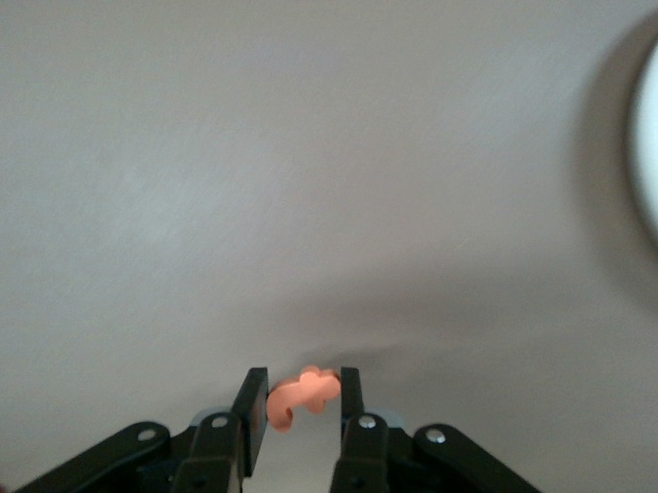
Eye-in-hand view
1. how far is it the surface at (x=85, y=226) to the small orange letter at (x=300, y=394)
Around 143 mm.
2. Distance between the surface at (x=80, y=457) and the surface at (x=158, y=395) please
They're about 108 mm apart.
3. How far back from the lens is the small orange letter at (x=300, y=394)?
151 mm from the camera.
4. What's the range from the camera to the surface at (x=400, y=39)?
Approximately 213 mm.
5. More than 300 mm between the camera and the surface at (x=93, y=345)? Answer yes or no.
no
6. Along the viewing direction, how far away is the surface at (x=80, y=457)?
The depth is 102 mm.
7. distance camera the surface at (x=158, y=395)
The surface at (x=158, y=395) sits about 205 mm away.
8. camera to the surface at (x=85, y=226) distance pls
204 mm, roughly.
